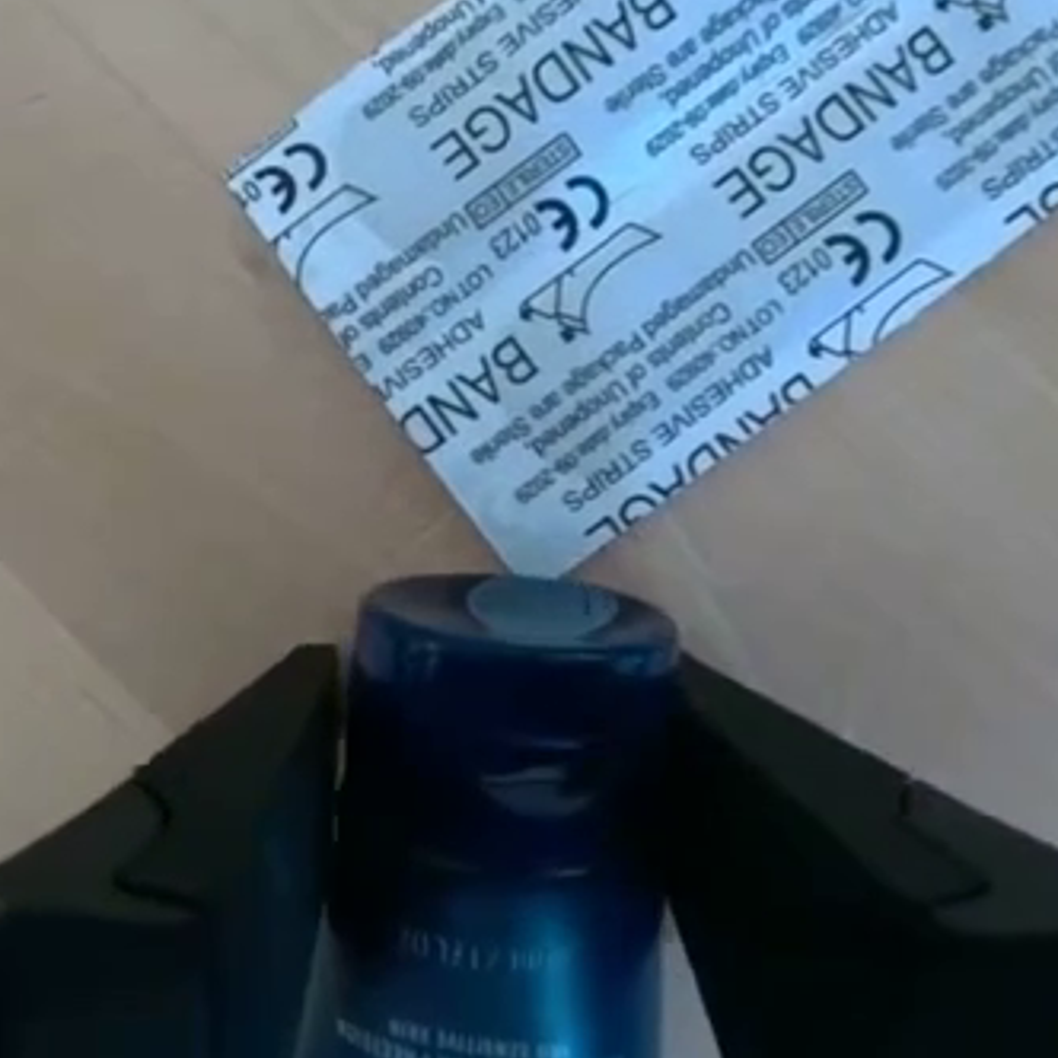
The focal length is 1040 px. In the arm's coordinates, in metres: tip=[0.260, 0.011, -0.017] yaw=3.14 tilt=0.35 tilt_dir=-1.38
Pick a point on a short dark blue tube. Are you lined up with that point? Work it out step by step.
Short dark blue tube: at (498, 874)
Spot straight below the gripper: (499, 693)
Offset right in the image ≈ -0.001 m
Offset up in the image ≈ -0.010 m
Image right, in the arm's axes = (cos(yaw), sin(yaw)) = (cos(3.14), sin(3.14)) = (-1.000, 0.002)
Image up, in the arm's axes = (-sin(yaw), cos(yaw)) = (-0.002, -1.000)
Move = offset right · image right + offset up · image up = -0.001 · (-1.000, 0.002) + (-0.010) · (-0.002, -1.000) = (0.001, 0.010) m
New position = tip + move = (0.260, 0.011) + (0.001, 0.010) = (0.261, 0.021) m
Distance to move = √(0.001² + 0.010²) = 0.010 m
Lined up (within 0.02 m)? 0.010 < 0.02, so yes
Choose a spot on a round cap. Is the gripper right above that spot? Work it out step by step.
Round cap: at (380, 785)
Spot straight below the gripper: (499, 693)
Offset right in the image ≈ -0.011 m
Offset up in the image ≈ -0.004 m
Image right, in the arm's axes = (cos(yaw), sin(yaw)) = (cos(3.14), sin(3.14)) = (-1.000, 0.002)
Image up, in the arm's axes = (-sin(yaw), cos(yaw)) = (-0.002, -1.000)
Move = offset right · image right + offset up · image up = -0.011 · (-1.000, 0.002) + (-0.004) · (-0.002, -1.000) = (0.011, 0.004) m
New position = tip + move = (0.260, 0.011) + (0.011, 0.004) = (0.271, 0.015) m
Distance to move = √(0.011² + 0.004²) = 0.012 m
Lined up (within 0.02 m)? 0.012 < 0.02, so yes
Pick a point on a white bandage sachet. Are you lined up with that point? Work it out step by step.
White bandage sachet: at (724, 208)
Spot straight below the gripper: (499, 693)
Offset right in the image ≈ 0.023 m
Offset up in the image ≈ 0.051 m
Image right, in the arm's axes = (cos(yaw), sin(yaw)) = (cos(3.14), sin(3.14)) = (-1.000, 0.002)
Image up, in the arm's axes = (-sin(yaw), cos(yaw)) = (-0.002, -1.000)
Move = offset right · image right + offset up · image up = 0.023 · (-1.000, 0.002) + 0.051 · (-0.002, -1.000) = (-0.023, -0.051) m
New position = tip + move = (0.260, 0.011) + (-0.023, -0.051) = (0.237, -0.040) m
Distance to move = √((-0.023)² + (-0.051)²) = 0.056 m
Lined up (within 0.02 m)? 0.056 ≥ 0.02, so no
